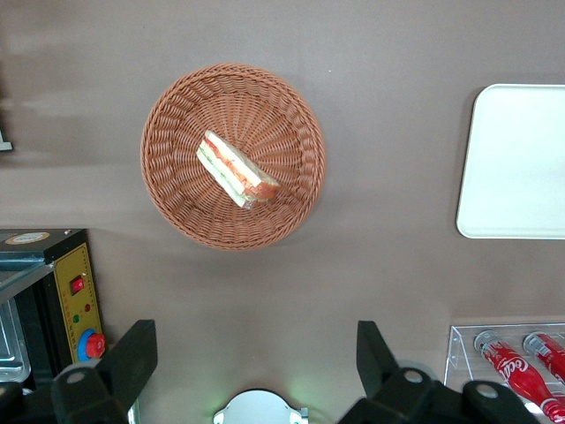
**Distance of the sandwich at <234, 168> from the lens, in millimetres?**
501 mm, roughly.

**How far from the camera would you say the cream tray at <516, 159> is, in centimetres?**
58.9 cm, roughly.

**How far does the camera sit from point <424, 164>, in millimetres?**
About 594 mm from the camera.

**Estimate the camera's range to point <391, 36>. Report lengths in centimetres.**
It's roughly 54.1 cm from the lens.

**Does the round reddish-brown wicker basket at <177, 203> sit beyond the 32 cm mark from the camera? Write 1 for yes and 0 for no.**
1

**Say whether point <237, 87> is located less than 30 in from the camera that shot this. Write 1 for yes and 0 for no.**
1

